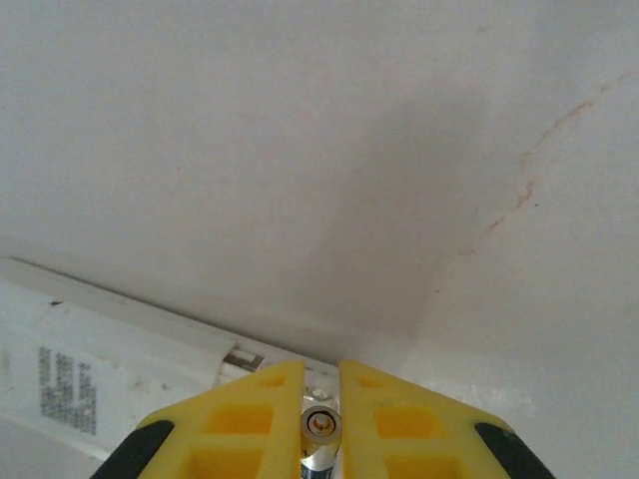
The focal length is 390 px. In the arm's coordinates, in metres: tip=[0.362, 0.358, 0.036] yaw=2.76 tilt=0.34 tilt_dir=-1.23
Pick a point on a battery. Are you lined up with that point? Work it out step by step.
Battery: pixel (320, 428)
Going straight down, the gripper lands at: (337, 346)
Error right in the image ≈ 0.001 m
Error up in the image ≈ -0.007 m
Image right, in the arm's axes = (cos(yaw), sin(yaw)) = (cos(2.76), sin(2.76)) = (-0.928, 0.372)
Image up, in the arm's axes = (-sin(yaw), cos(yaw)) = (-0.372, -0.928)
Move = error right × image right + error up × image up = 0.001 × (-0.928, 0.372) + (-0.007) × (-0.372, -0.928) = (0.002, 0.007) m
Target = tip + move = (0.362, 0.358) + (0.002, 0.007) = (0.364, 0.365) m
Distance to move = √(0.002² + 0.007²) = 0.007 m
Lined up (within 0.02 m)? 0.007 < 0.02, so yes
